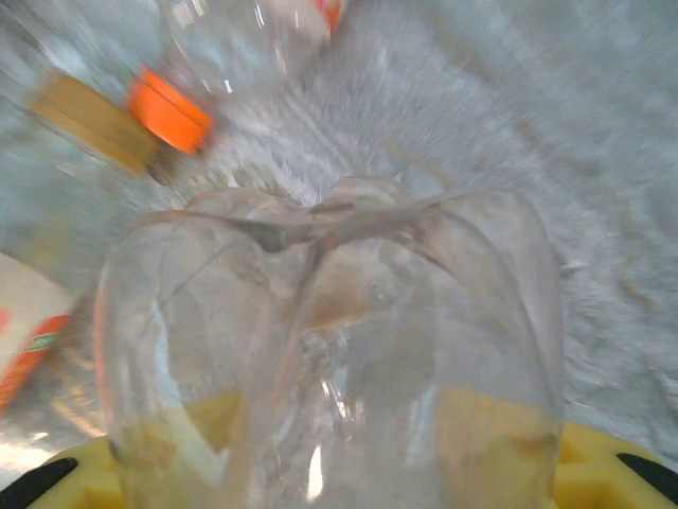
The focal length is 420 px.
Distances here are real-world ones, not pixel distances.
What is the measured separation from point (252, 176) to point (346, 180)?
0.043 meters

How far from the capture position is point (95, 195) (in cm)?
17.5

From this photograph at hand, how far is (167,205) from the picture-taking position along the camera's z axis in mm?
180

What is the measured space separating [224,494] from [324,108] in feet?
0.542

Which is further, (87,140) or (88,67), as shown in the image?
(88,67)

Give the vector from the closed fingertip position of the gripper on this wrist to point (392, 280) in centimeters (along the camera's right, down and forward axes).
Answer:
(2.4, -2.3, 10.7)

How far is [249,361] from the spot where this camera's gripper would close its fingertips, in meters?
0.108

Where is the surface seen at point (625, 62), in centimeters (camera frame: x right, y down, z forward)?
(14.9, -10.1, 21.4)

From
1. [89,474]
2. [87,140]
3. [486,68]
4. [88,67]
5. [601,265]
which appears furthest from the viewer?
[601,265]

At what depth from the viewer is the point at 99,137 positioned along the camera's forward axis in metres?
0.138

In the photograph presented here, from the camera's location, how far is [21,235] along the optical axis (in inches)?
6.73

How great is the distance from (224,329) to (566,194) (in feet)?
0.606

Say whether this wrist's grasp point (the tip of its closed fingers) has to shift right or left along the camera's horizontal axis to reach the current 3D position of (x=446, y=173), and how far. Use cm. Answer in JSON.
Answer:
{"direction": "right", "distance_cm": 5.1}

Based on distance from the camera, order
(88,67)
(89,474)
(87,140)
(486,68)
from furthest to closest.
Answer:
(486,68), (88,67), (87,140), (89,474)

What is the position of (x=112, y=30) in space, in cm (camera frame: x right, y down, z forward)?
(-9.5, -9.3, 17.0)

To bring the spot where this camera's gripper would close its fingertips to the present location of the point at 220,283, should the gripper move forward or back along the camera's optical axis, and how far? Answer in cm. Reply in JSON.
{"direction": "forward", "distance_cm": 9.4}

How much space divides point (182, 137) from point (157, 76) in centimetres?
2.2

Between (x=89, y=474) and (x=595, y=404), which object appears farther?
(x=595, y=404)

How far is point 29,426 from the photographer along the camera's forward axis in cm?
17.8

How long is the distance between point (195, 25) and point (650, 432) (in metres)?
0.320

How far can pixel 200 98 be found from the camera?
153mm

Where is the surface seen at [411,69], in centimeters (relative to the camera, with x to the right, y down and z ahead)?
(3.4, -8.7, 19.4)

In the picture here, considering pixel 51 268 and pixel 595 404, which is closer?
pixel 51 268

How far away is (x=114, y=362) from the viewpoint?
180 mm

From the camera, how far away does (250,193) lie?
0.186 m

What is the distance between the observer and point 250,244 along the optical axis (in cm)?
18.7

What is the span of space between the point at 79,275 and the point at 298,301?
0.311 feet
